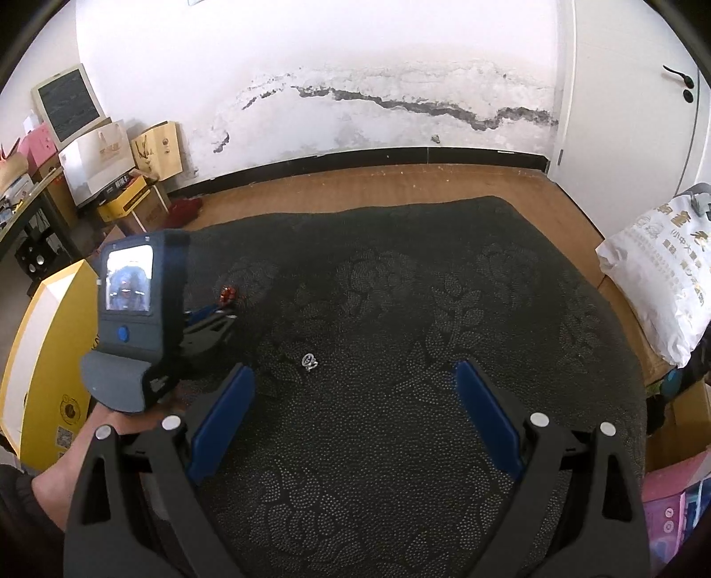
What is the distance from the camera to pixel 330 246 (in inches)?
13.36

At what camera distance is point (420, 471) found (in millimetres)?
168

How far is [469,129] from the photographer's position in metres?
1.227

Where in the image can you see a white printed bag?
(658, 275)

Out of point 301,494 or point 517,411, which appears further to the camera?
point 301,494

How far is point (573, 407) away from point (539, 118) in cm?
170.1

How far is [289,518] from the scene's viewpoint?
0.150 meters

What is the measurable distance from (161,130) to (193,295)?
1452 mm

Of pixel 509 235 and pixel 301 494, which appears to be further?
pixel 509 235

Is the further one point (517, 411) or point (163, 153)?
point (163, 153)

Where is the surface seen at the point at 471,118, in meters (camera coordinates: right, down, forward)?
(0.631, -0.948, 1.175)

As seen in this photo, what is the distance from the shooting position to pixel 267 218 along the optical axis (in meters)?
0.402

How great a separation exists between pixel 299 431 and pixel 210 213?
1.496 m

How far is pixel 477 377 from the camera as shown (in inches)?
3.75

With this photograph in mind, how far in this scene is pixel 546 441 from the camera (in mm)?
56

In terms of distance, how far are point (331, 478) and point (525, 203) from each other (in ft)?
4.589

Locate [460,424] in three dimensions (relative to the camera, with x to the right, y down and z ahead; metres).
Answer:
(0.083, 0.107, 0.187)

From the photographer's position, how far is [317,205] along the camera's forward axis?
1.225 m
